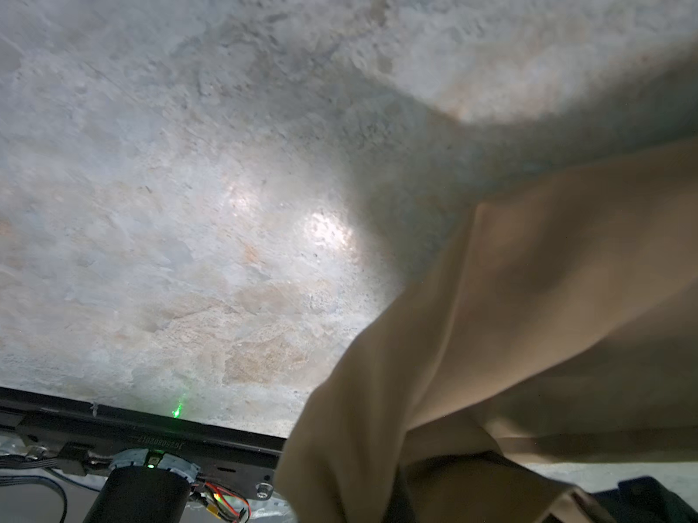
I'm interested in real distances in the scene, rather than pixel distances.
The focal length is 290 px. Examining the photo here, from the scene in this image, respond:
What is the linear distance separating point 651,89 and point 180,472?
184 millimetres

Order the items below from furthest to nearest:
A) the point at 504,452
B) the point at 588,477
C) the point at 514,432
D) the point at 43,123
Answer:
the point at 588,477
the point at 514,432
the point at 43,123
the point at 504,452

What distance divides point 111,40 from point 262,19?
5.1cm

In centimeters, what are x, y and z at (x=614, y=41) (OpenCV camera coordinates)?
(8.5, -6.6, 9.3)

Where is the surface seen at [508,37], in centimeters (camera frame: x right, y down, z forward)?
(5.1, -6.7, 9.4)

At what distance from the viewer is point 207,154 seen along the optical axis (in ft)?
0.384

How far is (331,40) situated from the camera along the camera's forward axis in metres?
0.096

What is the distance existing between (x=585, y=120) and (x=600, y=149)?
0.045 ft

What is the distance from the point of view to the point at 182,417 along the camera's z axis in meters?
0.230

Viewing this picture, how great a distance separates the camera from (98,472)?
9.04 inches

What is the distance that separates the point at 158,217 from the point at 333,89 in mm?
93

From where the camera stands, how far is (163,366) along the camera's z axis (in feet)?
0.637

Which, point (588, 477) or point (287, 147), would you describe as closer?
point (287, 147)

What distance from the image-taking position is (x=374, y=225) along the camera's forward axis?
0.432 feet

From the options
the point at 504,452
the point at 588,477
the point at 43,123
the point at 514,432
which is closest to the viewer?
the point at 504,452

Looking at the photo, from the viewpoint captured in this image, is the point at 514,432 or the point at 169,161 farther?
the point at 514,432

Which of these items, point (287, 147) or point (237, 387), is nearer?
point (287, 147)

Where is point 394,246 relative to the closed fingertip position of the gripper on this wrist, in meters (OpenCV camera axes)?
(0.020, -0.058, 0.043)

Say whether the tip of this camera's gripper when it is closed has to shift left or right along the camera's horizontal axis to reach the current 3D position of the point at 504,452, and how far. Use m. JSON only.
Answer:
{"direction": "right", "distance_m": 0.045}

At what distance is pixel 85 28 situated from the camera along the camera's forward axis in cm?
9.6

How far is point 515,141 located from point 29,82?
17.7 centimetres

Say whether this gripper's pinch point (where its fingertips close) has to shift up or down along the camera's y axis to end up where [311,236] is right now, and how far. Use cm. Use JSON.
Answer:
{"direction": "up", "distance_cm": 6.2}

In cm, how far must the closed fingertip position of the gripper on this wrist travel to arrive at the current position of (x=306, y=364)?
9.8

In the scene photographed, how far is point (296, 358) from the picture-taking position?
18.5 cm

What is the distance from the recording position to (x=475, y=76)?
100 mm

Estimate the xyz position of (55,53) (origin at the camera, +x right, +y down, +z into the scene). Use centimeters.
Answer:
(-9.9, -6.6, 10.0)

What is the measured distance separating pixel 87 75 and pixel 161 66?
0.027m
